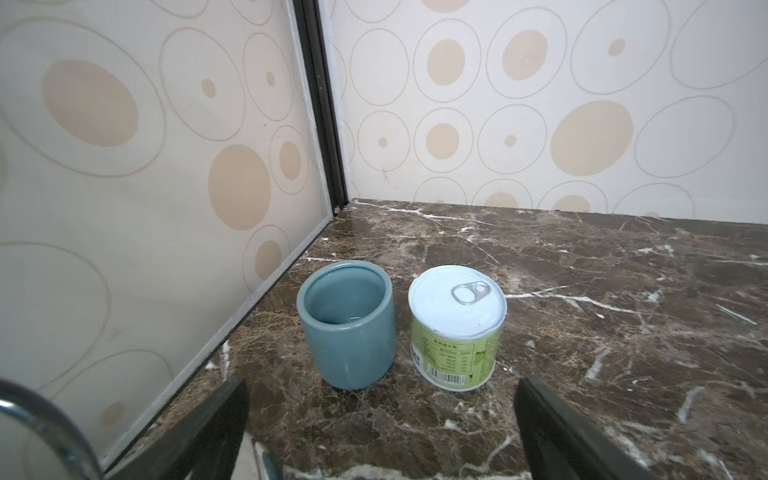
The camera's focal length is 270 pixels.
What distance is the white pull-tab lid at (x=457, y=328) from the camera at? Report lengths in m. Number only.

0.191

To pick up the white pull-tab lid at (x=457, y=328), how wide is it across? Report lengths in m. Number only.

0.074

